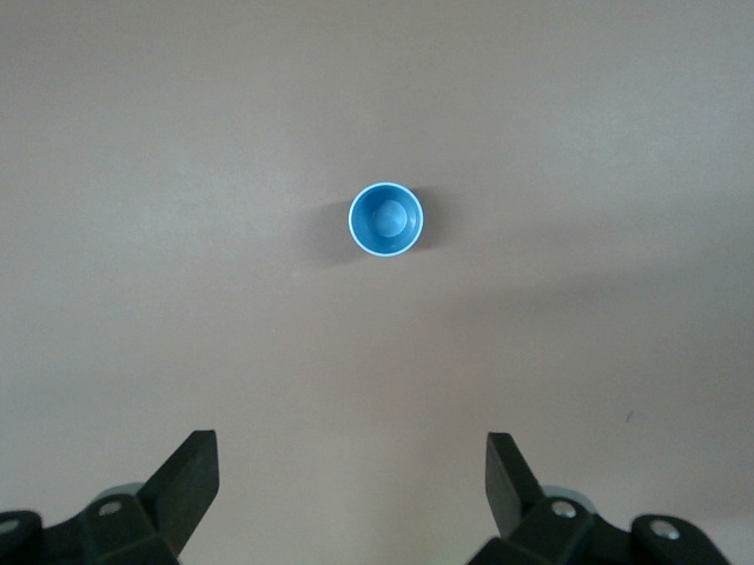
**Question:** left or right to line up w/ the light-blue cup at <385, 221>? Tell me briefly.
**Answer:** Should be right.

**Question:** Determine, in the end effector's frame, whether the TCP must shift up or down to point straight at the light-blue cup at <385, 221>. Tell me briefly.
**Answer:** It's up.

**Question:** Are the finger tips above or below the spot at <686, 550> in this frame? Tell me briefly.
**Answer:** In the frame, the finger tips are above the spot at <686, 550>.

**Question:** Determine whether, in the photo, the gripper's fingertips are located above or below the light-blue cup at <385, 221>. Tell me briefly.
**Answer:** In the photo, the gripper's fingertips are below the light-blue cup at <385, 221>.

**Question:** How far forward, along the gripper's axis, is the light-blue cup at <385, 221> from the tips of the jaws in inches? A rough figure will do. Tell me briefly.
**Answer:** 17 in.

